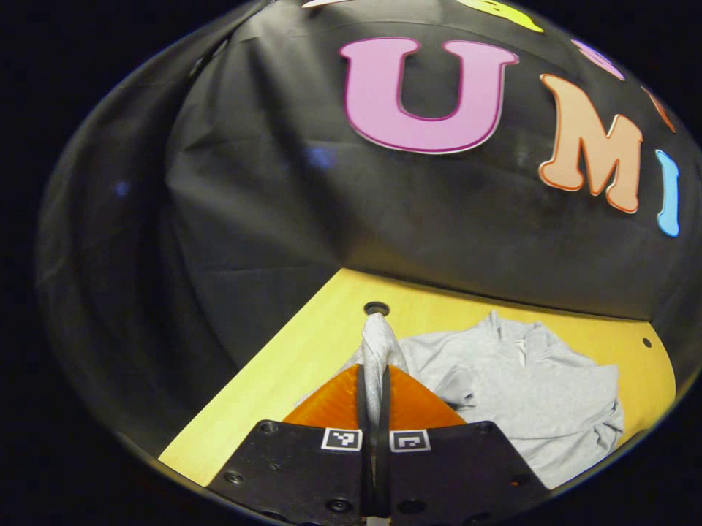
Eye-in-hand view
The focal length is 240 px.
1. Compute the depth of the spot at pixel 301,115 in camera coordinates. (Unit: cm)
approx. 38.8 cm
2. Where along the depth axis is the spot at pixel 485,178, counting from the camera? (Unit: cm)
approx. 36.0 cm
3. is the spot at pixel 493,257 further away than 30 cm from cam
yes
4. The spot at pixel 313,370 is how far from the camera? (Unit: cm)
approx. 32.3 cm
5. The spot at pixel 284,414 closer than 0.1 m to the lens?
no
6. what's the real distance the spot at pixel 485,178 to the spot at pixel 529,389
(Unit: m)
approx. 0.424 m
